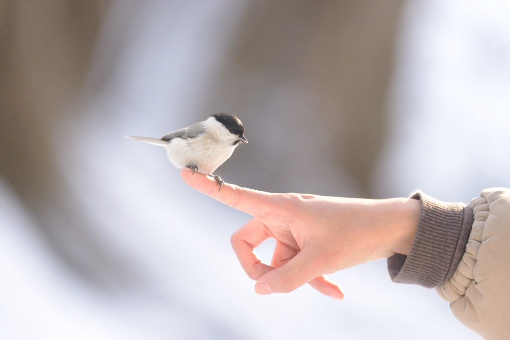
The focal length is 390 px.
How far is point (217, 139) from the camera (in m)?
0.329
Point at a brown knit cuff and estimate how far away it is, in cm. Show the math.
Pixel: (433, 243)
Edges: (411, 282), (458, 204)
Span in the image = sqrt((458 - 411)^2 + (282 - 204)^2) = 91 px
Actual span: about 6.6 cm
Depth = focal length * actual span / span in the image = 390 * 6.6 / 91 = 28.3 cm
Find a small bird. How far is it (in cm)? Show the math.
Pixel: (202, 144)
Edges: (126, 137), (243, 135)
Span in the image = sqrt((243 - 126)^2 + (137 - 135)^2) = 117 px
Actual span: about 10.1 cm
Depth = focal length * actual span / span in the image = 390 * 10.1 / 117 = 33.7 cm
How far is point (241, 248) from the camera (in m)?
0.341
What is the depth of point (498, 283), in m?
0.250
